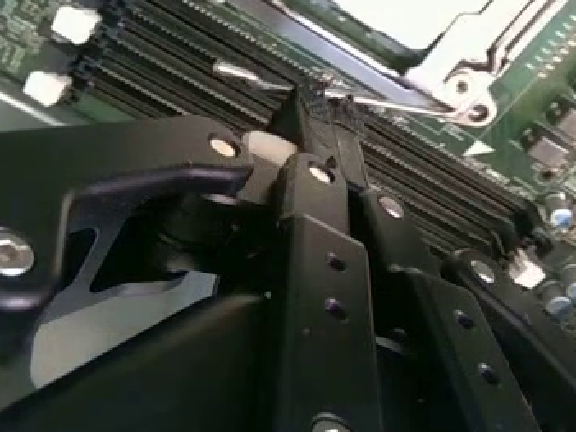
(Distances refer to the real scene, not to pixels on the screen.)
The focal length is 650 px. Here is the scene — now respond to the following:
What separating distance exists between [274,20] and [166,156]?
0.259 feet

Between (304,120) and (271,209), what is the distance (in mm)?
35

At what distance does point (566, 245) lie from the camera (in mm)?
213

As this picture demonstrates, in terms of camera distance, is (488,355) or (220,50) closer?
(488,355)

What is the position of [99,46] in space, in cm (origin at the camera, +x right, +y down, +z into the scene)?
(-4.9, -4.3, 16.3)

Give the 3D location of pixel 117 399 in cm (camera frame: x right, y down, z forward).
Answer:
(-1.7, 1.8, 6.5)

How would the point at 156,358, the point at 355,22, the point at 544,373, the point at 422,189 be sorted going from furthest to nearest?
the point at 422,189 > the point at 355,22 > the point at 544,373 > the point at 156,358

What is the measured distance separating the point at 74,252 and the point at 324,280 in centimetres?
3.5

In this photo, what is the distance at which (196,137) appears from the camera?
0.108m

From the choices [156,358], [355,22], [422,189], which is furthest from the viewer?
[422,189]

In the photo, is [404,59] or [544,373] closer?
[544,373]

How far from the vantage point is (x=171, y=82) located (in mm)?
175

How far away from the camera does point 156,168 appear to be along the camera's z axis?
96 millimetres

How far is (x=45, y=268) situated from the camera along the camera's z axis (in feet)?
0.233

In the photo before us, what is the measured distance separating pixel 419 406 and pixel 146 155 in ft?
0.170

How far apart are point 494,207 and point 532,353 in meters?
0.102

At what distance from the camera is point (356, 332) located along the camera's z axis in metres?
0.082

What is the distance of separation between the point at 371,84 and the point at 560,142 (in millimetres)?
56

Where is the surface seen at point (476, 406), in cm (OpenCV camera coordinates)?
(2.2, 2.2, 7.8)

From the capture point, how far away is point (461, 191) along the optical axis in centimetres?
19.8

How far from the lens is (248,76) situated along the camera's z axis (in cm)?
17.5

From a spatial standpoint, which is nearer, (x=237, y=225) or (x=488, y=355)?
(x=488, y=355)

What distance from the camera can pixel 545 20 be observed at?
16.1cm
